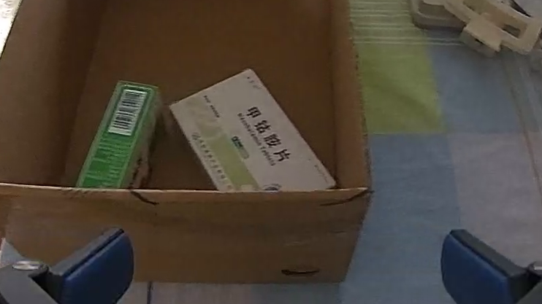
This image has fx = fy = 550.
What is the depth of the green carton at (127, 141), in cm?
38.0
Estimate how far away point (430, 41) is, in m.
0.477
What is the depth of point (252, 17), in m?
0.490
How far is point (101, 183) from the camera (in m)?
0.328
